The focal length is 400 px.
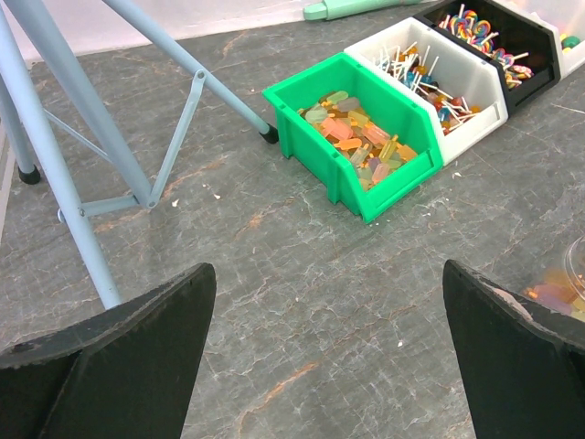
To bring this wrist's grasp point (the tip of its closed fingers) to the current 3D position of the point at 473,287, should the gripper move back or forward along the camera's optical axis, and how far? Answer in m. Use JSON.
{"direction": "back", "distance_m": 0.037}

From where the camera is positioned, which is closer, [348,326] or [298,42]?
[348,326]

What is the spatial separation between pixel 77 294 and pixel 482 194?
445 mm

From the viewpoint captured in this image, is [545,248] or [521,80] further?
[521,80]

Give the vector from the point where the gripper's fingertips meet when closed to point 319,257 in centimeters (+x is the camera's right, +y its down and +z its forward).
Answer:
(1.6, 2.0, 26.4)

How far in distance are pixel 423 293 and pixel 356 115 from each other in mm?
229

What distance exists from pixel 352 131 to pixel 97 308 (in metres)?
0.333

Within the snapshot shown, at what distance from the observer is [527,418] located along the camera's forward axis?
3.13 inches

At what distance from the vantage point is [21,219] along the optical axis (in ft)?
1.535

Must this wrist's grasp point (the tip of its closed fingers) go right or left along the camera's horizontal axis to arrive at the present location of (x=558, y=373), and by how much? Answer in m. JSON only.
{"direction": "right", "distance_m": 0.036}

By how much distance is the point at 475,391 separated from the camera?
0.110 meters

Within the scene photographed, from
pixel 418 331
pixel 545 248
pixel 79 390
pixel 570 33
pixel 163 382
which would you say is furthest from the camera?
pixel 570 33

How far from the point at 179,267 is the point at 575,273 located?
376 mm

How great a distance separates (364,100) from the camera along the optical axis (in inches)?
18.81

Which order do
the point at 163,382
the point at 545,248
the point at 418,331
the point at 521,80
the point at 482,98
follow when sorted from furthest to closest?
the point at 521,80 → the point at 482,98 → the point at 545,248 → the point at 418,331 → the point at 163,382

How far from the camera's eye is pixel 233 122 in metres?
0.530

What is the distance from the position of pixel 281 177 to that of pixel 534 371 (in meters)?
0.410

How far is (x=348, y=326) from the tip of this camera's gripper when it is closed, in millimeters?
239

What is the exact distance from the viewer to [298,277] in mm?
402

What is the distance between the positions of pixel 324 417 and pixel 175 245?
229mm

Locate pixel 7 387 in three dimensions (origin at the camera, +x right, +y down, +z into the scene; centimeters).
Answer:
(-3.9, 2.3, 5.8)

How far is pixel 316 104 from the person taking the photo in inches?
19.32

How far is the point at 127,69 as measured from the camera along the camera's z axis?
1.990 feet

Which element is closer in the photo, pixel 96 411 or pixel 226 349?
pixel 96 411

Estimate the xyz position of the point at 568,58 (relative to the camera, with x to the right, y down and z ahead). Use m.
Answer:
(0.377, -0.220, 0.502)

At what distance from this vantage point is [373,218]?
403mm

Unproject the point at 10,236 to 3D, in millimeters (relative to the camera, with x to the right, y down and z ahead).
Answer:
(-302, 18, 456)
